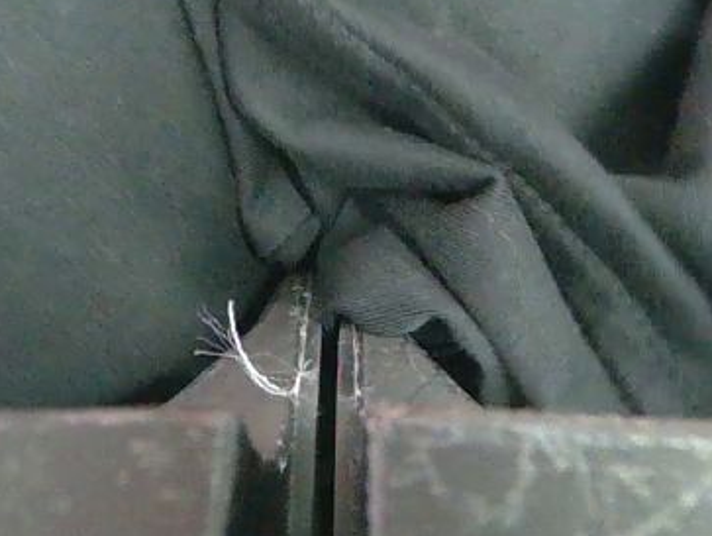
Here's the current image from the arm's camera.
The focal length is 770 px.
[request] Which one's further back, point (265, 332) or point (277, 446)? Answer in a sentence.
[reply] Point (265, 332) is the farther one.
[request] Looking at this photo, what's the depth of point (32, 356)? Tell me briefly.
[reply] Roughly 11.6 cm.
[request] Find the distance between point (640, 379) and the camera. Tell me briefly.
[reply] Estimated at 11.6 cm.
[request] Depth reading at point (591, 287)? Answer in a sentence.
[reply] I'd estimate 11.3 cm.
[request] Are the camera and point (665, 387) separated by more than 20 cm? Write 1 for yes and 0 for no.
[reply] 0
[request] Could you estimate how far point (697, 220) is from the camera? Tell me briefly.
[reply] Somewhere near 11.1 cm.
